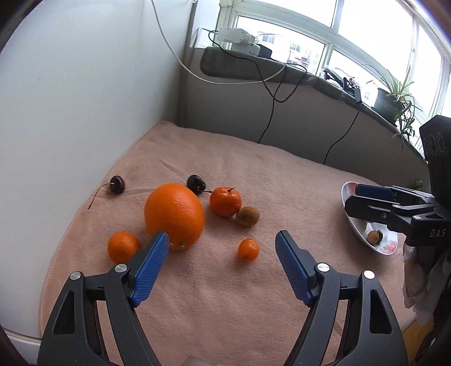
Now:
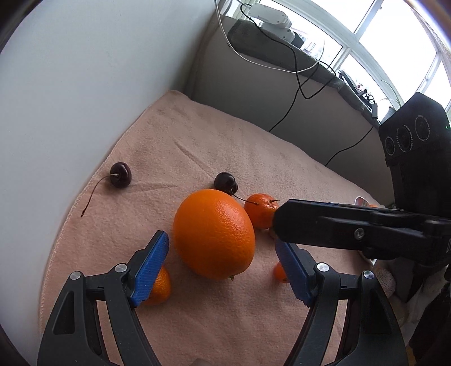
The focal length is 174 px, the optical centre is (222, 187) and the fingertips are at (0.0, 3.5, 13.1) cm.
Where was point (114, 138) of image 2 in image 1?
[113, 161]
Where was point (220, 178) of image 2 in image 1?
[190, 179]
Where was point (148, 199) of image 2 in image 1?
[136, 199]
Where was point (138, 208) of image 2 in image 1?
[128, 205]
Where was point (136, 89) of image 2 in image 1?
[125, 125]
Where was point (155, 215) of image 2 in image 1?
[139, 209]
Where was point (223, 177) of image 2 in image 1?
[191, 178]
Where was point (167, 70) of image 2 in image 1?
[151, 106]
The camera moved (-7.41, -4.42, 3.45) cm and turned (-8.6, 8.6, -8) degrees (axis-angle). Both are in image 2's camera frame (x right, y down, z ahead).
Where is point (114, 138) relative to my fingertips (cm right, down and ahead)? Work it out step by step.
Same point in image 1: (113, 161)
Lens distortion: too large to triangulate
Depth ~ 16.3 cm
Right of the camera ~ -12.2 cm
Down from the camera ~ -5.5 cm
From the fingertips = (right, down, depth) - fingertips = (-12.2, -5.5, 16.3) - (0.0, 3.5, 13.1) = (-12.2, -9.0, 3.2) cm
Between the fingers? no
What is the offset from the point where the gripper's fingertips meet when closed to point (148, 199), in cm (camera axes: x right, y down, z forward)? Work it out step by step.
Same point in image 1: (136, 199)
Lens distortion: too large to triangulate
Depth ~ 15.8 cm
Right of the camera ~ -7.2 cm
Down from the camera ~ 1.2 cm
From the fingertips = (right, down, depth) - fingertips = (-7.2, 1.2, 15.8) - (0.0, 3.5, 13.1) = (-7.2, -2.3, 2.7) cm
Between the fingers? no
